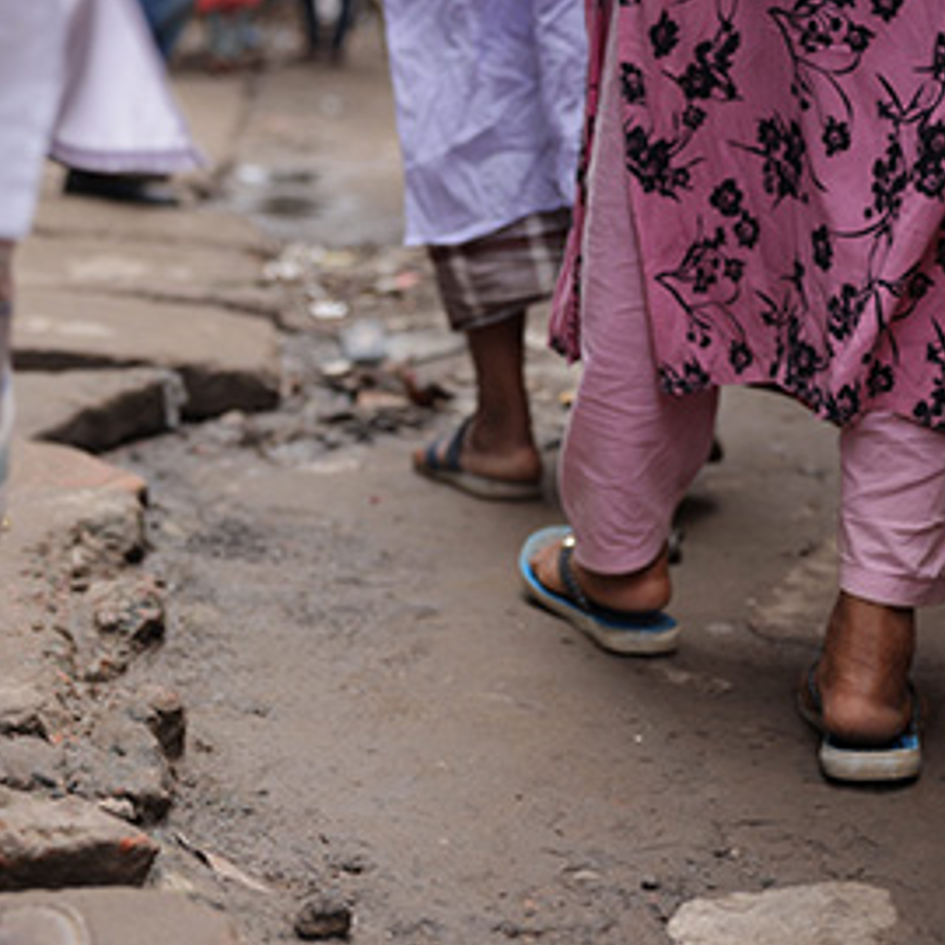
(1) The pink trouser seen at (677, 435) — depth? In metres, please.
Solution: 2.22 m.
(2) Could you estimate how far the blue flip flop seen at (593, 614) is from the camera? In metres, please.
Solution: 2.35 m.
(3) Using depth, how far is the blue flip flop seen at (593, 614) from the spot at pixel (243, 733)? In metres, please.
Solution: 0.36 m.
(4) Depth estimate for the spot at pixel (897, 348), please. In metres, please.
Solution: 2.01 m.
